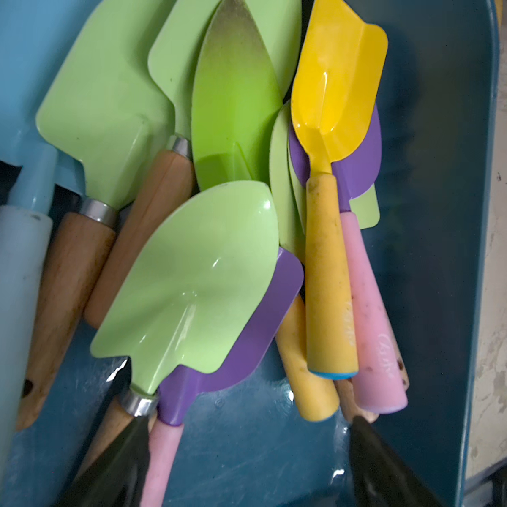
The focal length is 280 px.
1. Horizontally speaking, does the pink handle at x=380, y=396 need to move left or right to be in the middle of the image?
Left
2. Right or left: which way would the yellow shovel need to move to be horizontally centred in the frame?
Left
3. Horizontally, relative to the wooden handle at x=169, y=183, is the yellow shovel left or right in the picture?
Right
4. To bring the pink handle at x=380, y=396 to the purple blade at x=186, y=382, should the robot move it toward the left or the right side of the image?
Left
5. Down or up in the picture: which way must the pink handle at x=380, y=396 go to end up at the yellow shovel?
Up
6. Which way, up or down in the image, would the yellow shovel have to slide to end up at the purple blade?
Down
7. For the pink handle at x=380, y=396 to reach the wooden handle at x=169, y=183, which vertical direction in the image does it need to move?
Up
